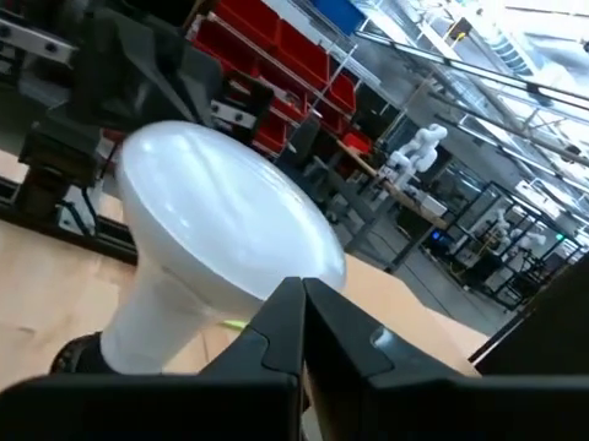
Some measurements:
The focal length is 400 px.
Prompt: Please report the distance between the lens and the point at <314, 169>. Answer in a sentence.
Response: Measured from the camera, the point at <314, 169> is 3.91 m away.

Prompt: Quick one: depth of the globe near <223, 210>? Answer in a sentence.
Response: The camera sees the globe near <223, 210> at a depth of 0.13 m.

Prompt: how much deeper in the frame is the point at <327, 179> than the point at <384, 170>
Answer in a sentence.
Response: Along the optical axis, the point at <327, 179> is offset behind the point at <384, 170> by 0.78 m.

